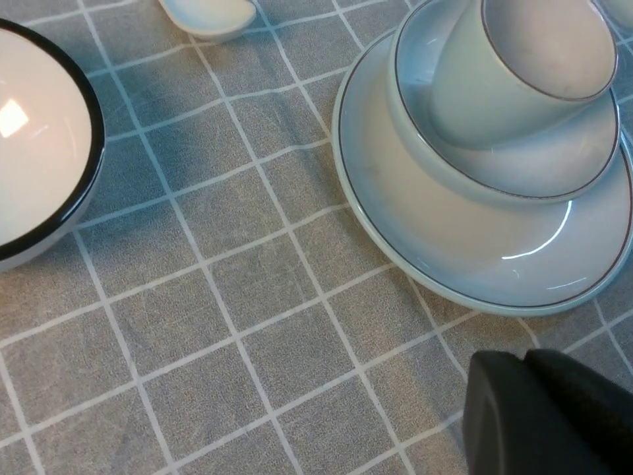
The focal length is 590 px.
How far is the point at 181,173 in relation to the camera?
0.985 ft

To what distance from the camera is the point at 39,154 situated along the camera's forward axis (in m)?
0.25

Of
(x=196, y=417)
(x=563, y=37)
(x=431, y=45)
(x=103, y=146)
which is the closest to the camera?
(x=103, y=146)

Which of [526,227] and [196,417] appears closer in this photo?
[196,417]

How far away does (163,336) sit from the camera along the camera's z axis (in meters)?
0.27

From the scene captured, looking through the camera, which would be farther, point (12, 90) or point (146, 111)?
point (146, 111)

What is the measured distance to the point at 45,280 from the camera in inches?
10.31

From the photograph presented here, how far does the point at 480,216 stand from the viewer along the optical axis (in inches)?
13.13

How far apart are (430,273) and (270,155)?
0.338 ft

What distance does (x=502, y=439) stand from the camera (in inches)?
3.66

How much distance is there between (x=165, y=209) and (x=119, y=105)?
0.06m

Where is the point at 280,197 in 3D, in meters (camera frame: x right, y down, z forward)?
(-0.019, -0.021, 0.309)

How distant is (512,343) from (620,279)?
8.6 cm

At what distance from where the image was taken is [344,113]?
31.9 cm

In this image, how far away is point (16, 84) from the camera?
0.25m

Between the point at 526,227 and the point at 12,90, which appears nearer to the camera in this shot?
the point at 12,90

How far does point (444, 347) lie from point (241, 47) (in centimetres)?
19.8

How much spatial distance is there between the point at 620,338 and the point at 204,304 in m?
0.23

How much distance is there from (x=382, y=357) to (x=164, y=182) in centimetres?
13.9

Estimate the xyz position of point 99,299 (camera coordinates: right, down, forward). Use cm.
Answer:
(-9.8, 2.8, 26.6)

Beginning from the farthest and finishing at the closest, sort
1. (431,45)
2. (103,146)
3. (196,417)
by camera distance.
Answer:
1. (431,45)
2. (196,417)
3. (103,146)

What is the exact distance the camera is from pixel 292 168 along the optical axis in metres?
0.32

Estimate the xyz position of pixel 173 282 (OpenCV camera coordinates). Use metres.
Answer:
(-0.068, 0.021, 0.279)
